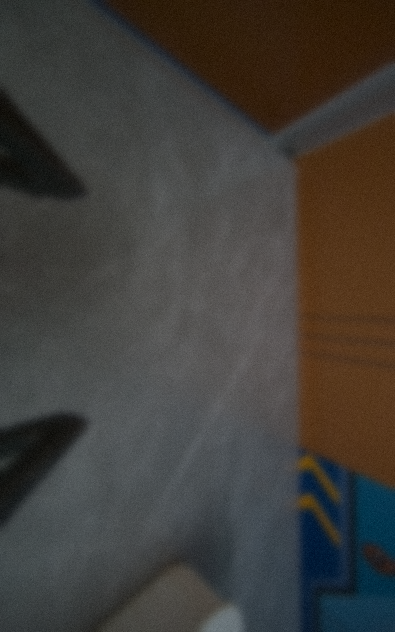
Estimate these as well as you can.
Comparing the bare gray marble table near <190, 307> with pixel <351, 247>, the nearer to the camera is the bare gray marble table near <190, 307>.
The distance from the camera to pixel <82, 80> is 0.186 m.
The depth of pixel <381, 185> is 0.360 m.
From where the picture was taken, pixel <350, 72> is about 0.308 m away.
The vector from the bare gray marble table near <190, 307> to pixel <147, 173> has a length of 0.147 m.
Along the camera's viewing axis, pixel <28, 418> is 0.166 m out.
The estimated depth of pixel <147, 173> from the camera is 0.227 m.
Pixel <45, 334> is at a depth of 0.172 m.
